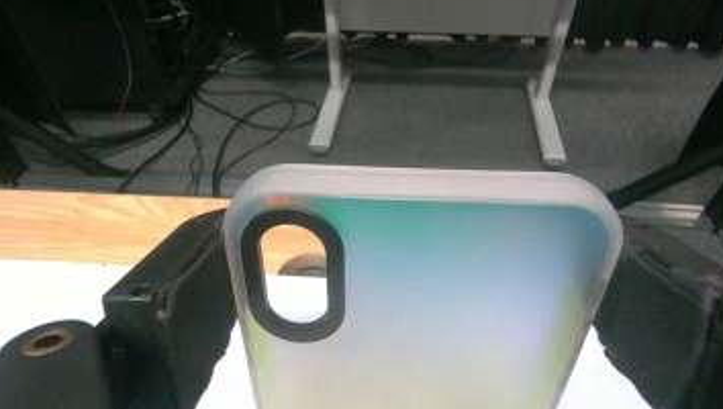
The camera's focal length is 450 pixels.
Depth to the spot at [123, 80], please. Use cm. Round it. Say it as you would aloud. One hundred thirty-nine centimetres.
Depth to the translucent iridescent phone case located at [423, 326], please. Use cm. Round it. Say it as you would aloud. Eight centimetres.
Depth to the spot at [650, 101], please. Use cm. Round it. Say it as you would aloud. One hundred sixty-six centimetres.
